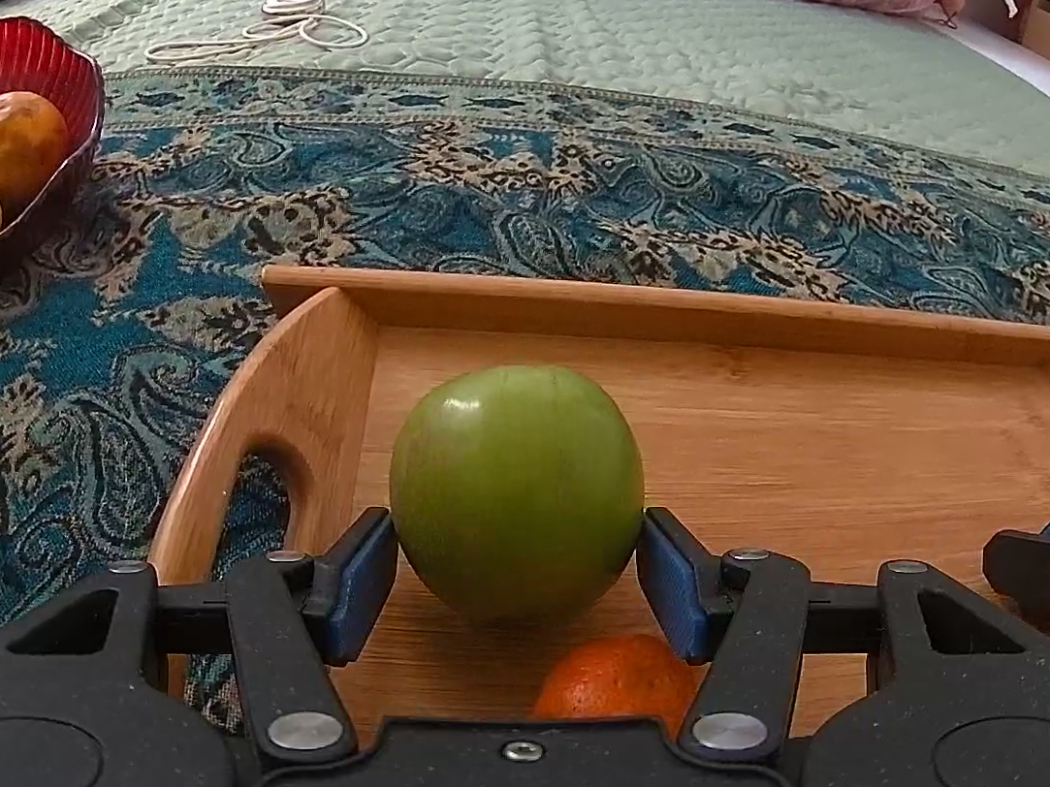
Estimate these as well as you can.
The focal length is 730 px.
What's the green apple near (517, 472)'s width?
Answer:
Around 4.9 cm, I'd say.
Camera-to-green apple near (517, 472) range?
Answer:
The depth is 12.6 cm.
